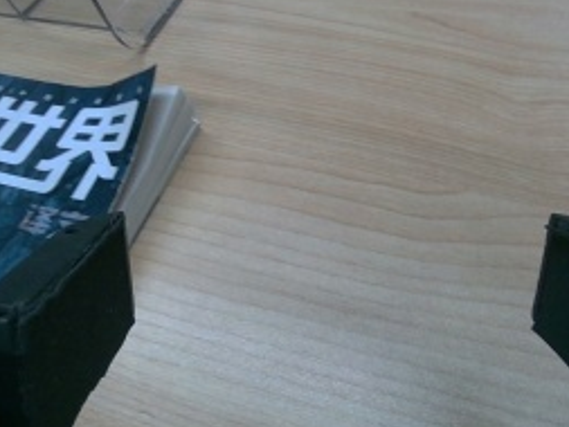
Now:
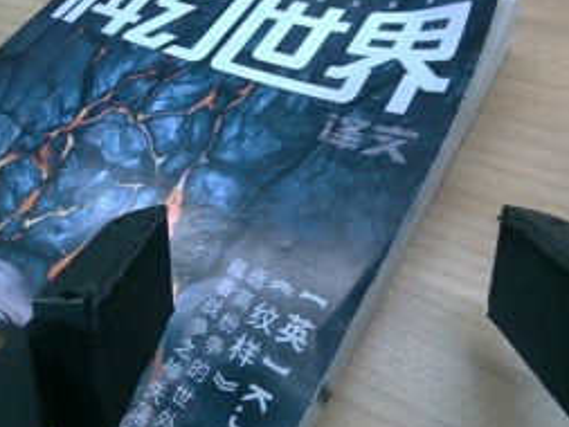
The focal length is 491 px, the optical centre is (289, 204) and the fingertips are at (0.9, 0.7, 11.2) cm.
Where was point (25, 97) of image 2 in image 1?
out of view
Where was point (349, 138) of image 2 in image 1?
[41, 224]
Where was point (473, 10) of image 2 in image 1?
[138, 108]
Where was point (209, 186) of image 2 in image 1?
out of view
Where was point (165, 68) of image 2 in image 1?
out of view
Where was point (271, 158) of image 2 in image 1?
out of view
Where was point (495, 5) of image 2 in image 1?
[147, 105]
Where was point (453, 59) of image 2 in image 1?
[122, 150]
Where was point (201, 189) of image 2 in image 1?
out of view
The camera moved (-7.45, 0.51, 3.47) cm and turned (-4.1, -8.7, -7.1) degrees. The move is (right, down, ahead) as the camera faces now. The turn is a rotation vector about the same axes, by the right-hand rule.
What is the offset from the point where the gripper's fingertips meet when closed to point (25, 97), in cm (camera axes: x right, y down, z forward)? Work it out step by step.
In image 1: out of view, so can't triangulate
Estimated depth ≈ 18.2 cm
Right of the camera = (x − centre x) × depth ÷ focal length = (25 − 289) × 18.2 ÷ 491 = -9.8 cm
Down from the camera = (y − centre y) × depth ÷ focal length = (97 − 204) × 18.2 ÷ 491 = -4.0 cm
From the fingertips = (right, down, depth) − fingertips = (-9.8, -4.0, 18.2) − (0.9, 0.7, 11.2) = (-10.7, -4.7, 7.0) cm
Between the fingers? no
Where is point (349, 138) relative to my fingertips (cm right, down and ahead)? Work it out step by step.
In image 1: (41, 224)
Lens distortion: small
Corrected for the turn = (41, 224) rotated by (4.1, 8.7, 7.1) degrees = (130, 164)
Shift in x = 130 − 349 = -219 px
Pixels from centre = 130 − 289 = -159 px
Depth = (focal length × move right − pixels from centre × move ahead) ÷ shift = (491 × (-7.45) − (-159) × 3.47) ÷ (-219) = (-3657.95 − (-551.73)) ÷ (-219) = -3106.22 ÷ (-219) = 14.2 cm
Right of the camera = (x − centre x) × depth ÷ focal length = (349 − 289) × 14.2 ÷ 491 = 1.7 cm
Down from the camera = (y − centre y) × depth ÷ focal length = (138 − 204) × 14.2 ÷ 491 = -1.9 cm
From the fingertips = (right, down, depth) − fingertips = (1.7, -1.9, 14.2) − (0.9, 0.7, 11.2) = (0.8, -2.6, 3.0) cm
Between the fingers? no
